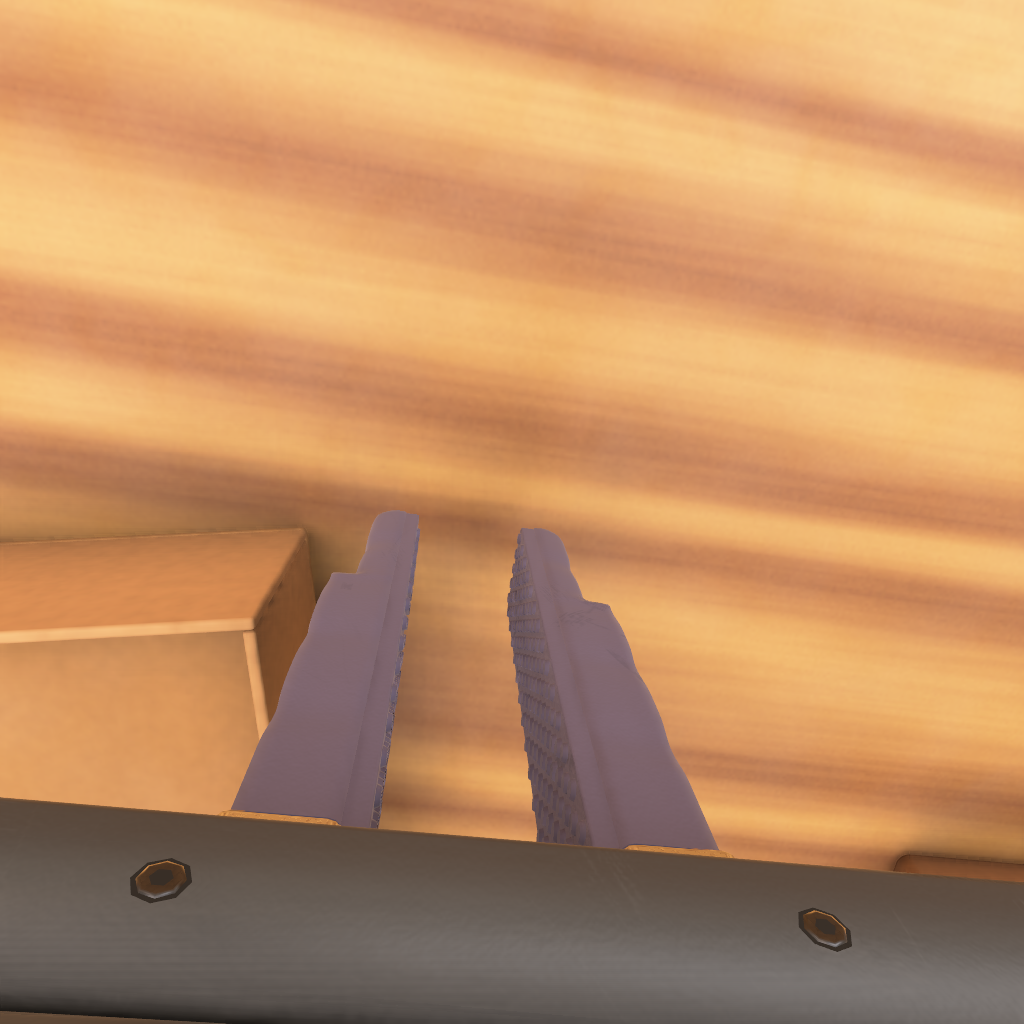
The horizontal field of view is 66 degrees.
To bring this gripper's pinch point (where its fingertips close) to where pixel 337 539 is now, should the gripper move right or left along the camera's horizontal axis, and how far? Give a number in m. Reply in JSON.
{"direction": "left", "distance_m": 0.039}

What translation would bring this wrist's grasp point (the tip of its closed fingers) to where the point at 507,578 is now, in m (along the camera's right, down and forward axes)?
(0.011, 0.007, 0.033)

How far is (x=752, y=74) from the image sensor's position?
201mm

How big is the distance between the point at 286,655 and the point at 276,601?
0.016 metres

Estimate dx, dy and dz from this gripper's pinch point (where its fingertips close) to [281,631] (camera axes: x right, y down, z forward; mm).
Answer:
(-45, 16, -13)

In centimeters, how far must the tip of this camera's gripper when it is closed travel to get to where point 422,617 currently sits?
4.3

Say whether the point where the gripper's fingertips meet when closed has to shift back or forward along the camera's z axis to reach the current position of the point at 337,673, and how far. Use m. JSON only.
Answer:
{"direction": "back", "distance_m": 0.087}

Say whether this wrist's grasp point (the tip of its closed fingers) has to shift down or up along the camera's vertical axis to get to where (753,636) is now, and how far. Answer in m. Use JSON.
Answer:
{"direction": "down", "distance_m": 0.027}

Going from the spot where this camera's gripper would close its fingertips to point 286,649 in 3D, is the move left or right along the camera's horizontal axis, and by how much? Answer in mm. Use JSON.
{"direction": "left", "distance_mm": 45}

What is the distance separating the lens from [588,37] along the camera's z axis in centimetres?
19.6

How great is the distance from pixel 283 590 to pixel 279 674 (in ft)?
0.070

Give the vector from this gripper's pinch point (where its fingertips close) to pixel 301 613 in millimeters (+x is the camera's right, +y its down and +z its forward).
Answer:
(-46, 15, 10)

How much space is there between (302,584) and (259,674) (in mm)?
48

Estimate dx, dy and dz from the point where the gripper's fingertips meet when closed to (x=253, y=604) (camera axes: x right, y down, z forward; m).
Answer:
(-0.046, 0.008, -0.029)

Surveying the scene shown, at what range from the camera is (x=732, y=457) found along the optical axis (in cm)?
23.2

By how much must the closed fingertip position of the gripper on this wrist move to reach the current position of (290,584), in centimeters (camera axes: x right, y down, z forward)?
(-4.6, 0.6, -0.1)

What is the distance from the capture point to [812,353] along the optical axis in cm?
22.4

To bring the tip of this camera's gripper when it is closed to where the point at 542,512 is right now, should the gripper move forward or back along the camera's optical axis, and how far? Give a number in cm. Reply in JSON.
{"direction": "forward", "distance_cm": 2.7}

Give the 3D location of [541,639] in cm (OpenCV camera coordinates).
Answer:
(0.6, 2.4, 14.6)

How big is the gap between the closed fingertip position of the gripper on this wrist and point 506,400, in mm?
49
